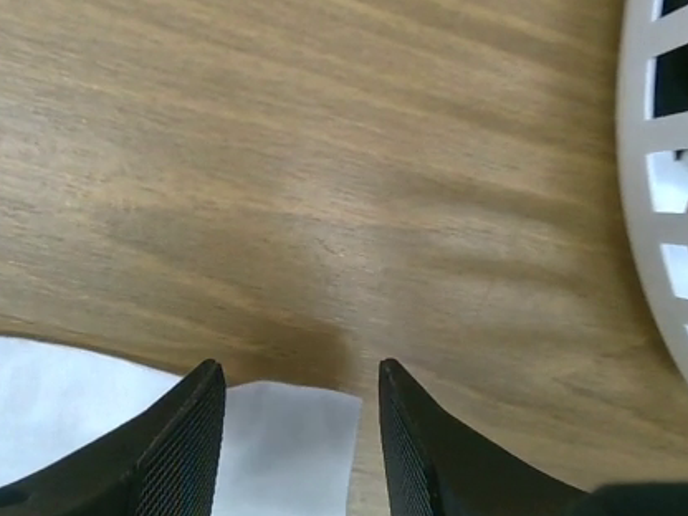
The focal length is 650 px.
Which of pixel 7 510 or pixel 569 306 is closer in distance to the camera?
pixel 7 510

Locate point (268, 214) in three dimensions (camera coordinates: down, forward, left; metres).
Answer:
(-0.011, 0.166, 0.019)

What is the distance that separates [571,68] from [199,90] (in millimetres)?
98

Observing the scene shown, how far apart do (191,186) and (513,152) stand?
0.085 m

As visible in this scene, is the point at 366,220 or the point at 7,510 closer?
the point at 7,510

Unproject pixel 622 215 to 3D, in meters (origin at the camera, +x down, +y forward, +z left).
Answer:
(-0.012, 0.183, -0.077)

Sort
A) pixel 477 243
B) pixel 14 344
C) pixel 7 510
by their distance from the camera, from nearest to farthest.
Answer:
pixel 7 510 < pixel 14 344 < pixel 477 243

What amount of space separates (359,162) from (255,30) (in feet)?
0.136

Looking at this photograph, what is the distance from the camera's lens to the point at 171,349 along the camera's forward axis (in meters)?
0.163

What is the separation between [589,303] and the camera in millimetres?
183

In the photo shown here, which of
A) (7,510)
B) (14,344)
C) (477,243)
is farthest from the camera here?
(477,243)

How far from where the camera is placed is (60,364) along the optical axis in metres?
0.158

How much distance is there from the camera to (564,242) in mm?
181

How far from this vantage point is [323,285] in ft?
0.556

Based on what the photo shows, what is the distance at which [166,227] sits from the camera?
161 mm

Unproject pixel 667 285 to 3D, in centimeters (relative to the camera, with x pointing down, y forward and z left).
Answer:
(0.7, 15.4, -7.6)

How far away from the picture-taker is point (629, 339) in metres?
0.187

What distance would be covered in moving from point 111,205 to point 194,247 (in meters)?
0.022

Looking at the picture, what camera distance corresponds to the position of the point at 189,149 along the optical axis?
0.161m

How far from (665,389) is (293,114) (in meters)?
0.132

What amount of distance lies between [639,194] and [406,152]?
57 mm

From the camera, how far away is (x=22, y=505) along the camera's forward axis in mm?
69

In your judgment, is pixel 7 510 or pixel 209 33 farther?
pixel 209 33
